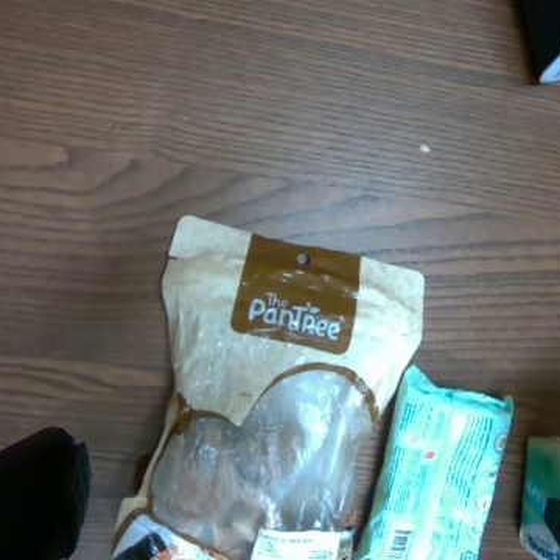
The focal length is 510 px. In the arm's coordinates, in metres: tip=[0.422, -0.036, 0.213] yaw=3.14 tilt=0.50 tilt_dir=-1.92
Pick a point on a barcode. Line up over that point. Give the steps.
Barcode: at (402, 534)
Going straight down, the gripper lands at: (257, 345)
Gap right in the image ≈ 0.088 m
Gap up in the image ≈ -0.116 m
Image right, in the arm's axes = (cos(yaw), sin(yaw)) = (cos(3.14), sin(3.14)) = (-1.000, 0.002)
Image up, in the arm's axes = (-sin(yaw), cos(yaw)) = (-0.002, -1.000)
Move = gap right × image right + gap up × image up = 0.088 × (-1.000, 0.002) + (-0.116) × (-0.002, -1.000) = (-0.088, 0.116) m
Target = tip + move = (0.422, -0.036) + (-0.088, 0.116) = (0.334, 0.080) m
Length of the move = √((-0.088)² + 0.116²) = 0.146 m
Lined up already (within 0.02 m)? 0.146 ≥ 0.02, so no
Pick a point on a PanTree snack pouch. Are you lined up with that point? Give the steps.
PanTree snack pouch: at (297, 318)
Going straight down, the gripper lands at: (257, 345)
Gap right in the image ≈ 0.023 m
Gap up in the image ≈ 0.015 m
Image right, in the arm's axes = (cos(yaw), sin(yaw)) = (cos(3.14), sin(3.14)) = (-1.000, 0.002)
Image up, in the arm's axes = (-sin(yaw), cos(yaw)) = (-0.002, -1.000)
Move = gap right × image right + gap up × image up = 0.023 × (-1.000, 0.002) + 0.015 × (-0.002, -1.000) = (-0.023, -0.015) m
Target = tip + move = (0.422, -0.036) + (-0.023, -0.015) = (0.399, -0.051) m
Length of the move = √((-0.023)² + (-0.015)²) = 0.027 m
Lined up (within 0.02 m)? 0.027 ≥ 0.02, so no
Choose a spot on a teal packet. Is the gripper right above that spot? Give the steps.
Teal packet: at (436, 484)
Going straight down, the gripper lands at: (257, 345)
Gap right in the image ≈ 0.110 m
Gap up in the image ≈ -0.087 m
Image right, in the arm's axes = (cos(yaw), sin(yaw)) = (cos(3.14), sin(3.14)) = (-1.000, 0.002)
Image up, in the arm's axes = (-sin(yaw), cos(yaw)) = (-0.002, -1.000)
Move = gap right × image right + gap up × image up = 0.110 × (-1.000, 0.002) + (-0.087) × (-0.002, -1.000) = (-0.110, 0.087) m
Target = tip + move = (0.422, -0.036) + (-0.110, 0.087) = (0.312, 0.051) m
Length of the move = √((-0.110)² + 0.087²) = 0.140 m
Lined up (within 0.02 m)? 0.140 ≥ 0.02, so no
